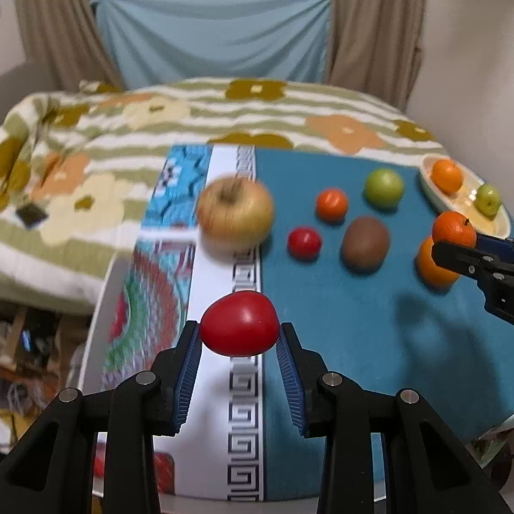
To make 'the red tomato-like fruit near (240, 325) is ___ the camera than the orange near (437, 277)' true, which would you put in the blank, farther from or closer to?
=> closer to
If the robot finishes with the orange near (437, 277) and moves on to the red tomato-like fruit near (240, 325), is its sideways motion in the image to the left or right?
=> left
Tapping the orange near (437, 277) on its right edge sends it which way, toward the centre or away from the centre of the image?
=> toward the centre
If the lens is focused on the red tomato-like fruit near (240, 325), should I tell the photographer to turn the focus farther or nearer to sharpen the orange near (437, 277)?
=> farther
